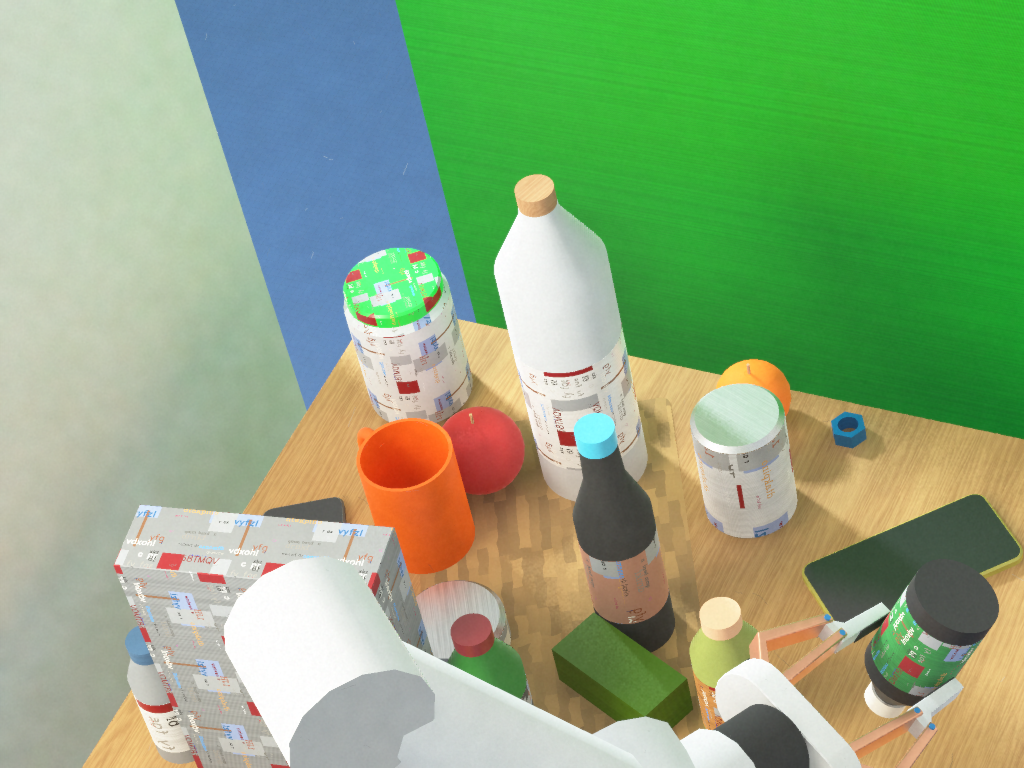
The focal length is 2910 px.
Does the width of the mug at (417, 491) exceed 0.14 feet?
yes
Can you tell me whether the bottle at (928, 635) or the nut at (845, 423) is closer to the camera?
bottle
